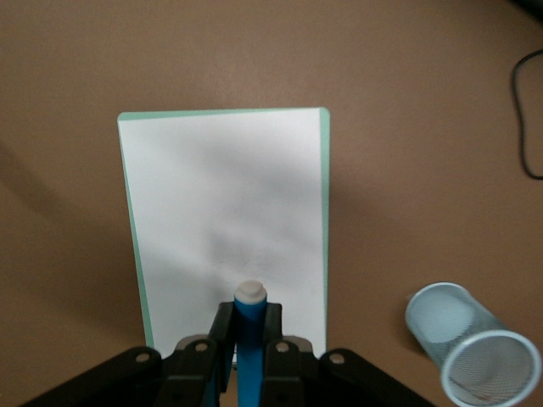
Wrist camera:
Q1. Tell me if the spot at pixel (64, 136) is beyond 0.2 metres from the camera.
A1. Yes

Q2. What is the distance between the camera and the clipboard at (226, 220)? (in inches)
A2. 14

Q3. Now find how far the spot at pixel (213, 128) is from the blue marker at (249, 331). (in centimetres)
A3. 24

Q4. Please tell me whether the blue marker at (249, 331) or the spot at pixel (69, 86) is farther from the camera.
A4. spot at pixel (69, 86)

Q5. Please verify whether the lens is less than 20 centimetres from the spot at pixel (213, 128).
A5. No

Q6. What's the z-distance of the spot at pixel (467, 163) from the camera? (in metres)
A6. 0.35

